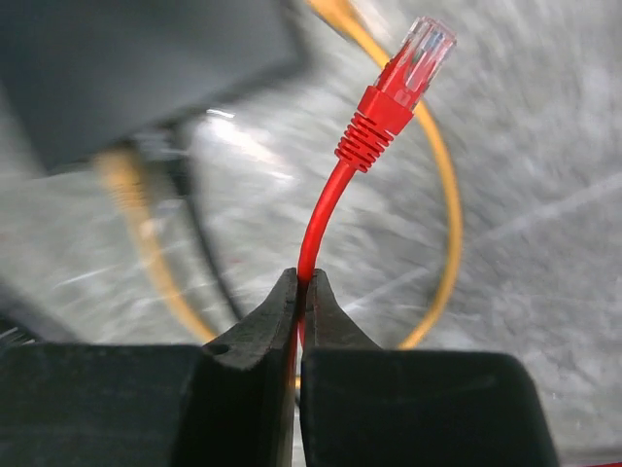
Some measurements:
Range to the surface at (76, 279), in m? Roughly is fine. about 0.26m
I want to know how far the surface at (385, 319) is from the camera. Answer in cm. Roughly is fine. about 22cm
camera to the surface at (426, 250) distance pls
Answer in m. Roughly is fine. about 0.20m
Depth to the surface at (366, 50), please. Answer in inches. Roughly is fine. about 7in
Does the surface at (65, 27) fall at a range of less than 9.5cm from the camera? nope
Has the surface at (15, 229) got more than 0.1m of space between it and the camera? yep
